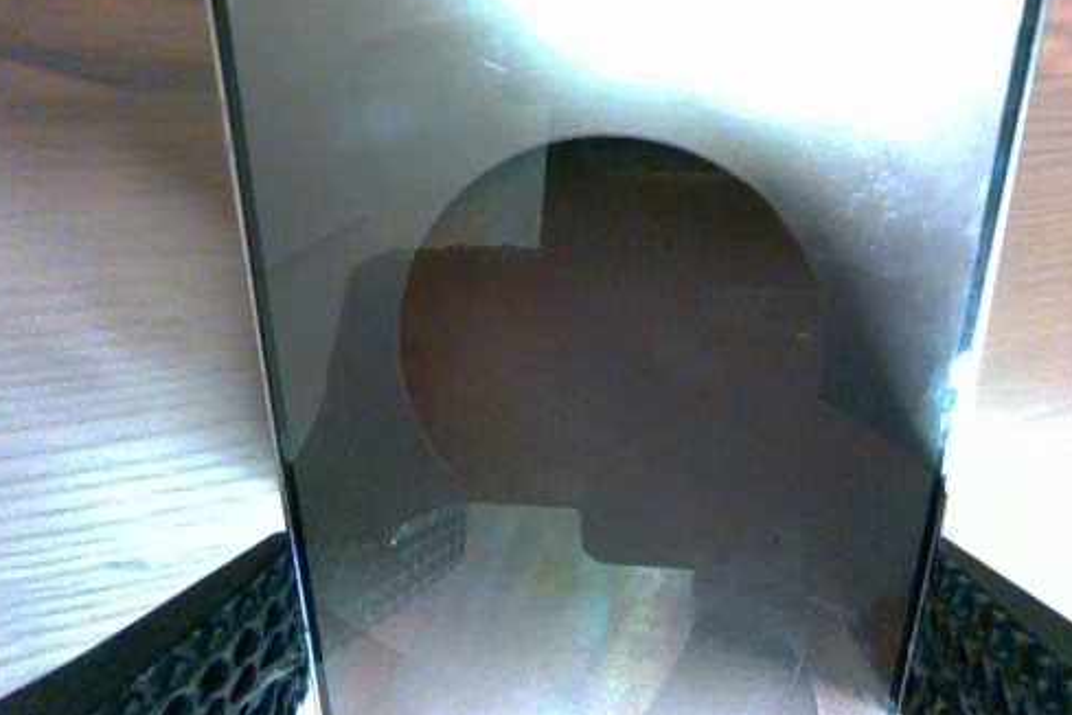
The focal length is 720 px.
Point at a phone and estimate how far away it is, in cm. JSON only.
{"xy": [623, 152], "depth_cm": 7.3}
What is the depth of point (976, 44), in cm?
6.9
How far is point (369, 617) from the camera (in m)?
0.090
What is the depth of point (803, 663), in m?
0.093
